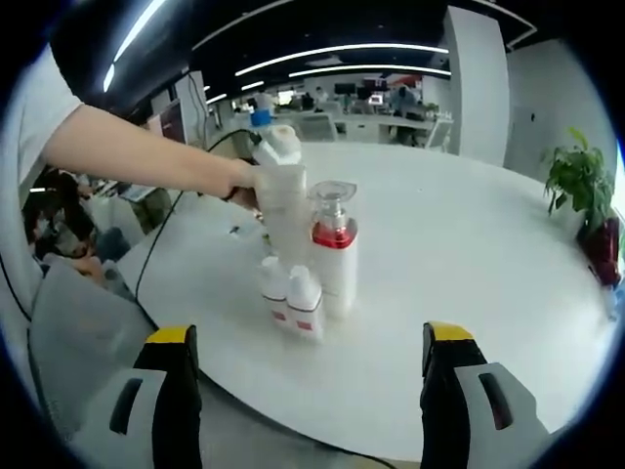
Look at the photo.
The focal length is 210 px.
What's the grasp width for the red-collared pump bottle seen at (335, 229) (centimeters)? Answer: 4.3 cm
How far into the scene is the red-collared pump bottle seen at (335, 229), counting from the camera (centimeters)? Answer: Roughly 18.2 cm from the viewpoint.
